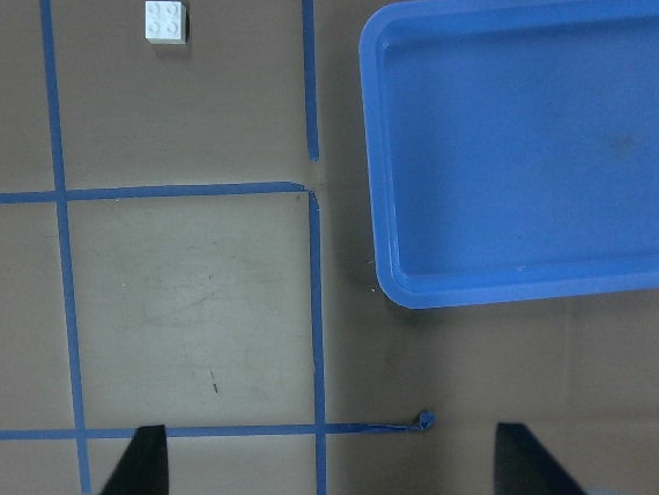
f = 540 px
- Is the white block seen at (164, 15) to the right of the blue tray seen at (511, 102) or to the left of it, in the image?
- left
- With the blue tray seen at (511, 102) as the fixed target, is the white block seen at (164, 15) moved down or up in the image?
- down
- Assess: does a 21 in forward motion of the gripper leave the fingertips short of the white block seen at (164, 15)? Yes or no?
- no
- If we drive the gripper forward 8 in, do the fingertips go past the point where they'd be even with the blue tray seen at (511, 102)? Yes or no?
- no
